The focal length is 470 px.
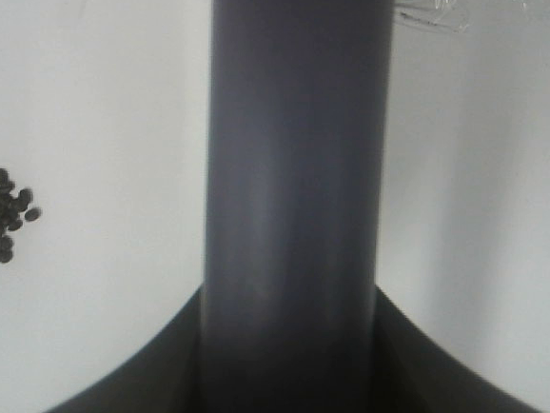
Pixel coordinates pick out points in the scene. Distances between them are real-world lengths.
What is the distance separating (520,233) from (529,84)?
3.00 inches

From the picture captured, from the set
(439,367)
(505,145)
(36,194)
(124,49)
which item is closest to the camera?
(439,367)

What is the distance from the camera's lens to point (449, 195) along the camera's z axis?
0.824 feet

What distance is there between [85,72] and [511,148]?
9.31 inches

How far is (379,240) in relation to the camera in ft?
0.870

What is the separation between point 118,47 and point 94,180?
81mm

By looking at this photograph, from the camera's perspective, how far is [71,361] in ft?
1.087

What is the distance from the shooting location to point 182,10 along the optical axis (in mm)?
255

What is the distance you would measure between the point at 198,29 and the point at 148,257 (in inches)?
5.46

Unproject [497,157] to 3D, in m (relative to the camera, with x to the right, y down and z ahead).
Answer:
(0.113, -0.025, 0.241)

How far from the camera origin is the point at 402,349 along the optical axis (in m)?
0.083

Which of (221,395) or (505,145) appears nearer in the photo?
(221,395)

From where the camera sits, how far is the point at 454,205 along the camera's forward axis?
0.827 ft

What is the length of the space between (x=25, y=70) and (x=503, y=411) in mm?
301

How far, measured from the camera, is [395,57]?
0.239m

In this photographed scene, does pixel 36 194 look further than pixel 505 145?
Yes

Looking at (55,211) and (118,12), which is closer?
(118,12)

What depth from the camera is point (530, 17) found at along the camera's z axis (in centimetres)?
22.2

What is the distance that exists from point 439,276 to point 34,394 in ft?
0.940

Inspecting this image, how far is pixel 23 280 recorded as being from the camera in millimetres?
323

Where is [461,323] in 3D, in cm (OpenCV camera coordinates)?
(10.4, 6.4, 26.7)

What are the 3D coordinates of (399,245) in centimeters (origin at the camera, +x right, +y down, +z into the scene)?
(6.9, 2.1, 26.3)

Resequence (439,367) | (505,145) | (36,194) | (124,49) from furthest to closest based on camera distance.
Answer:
(36,194)
(124,49)
(505,145)
(439,367)
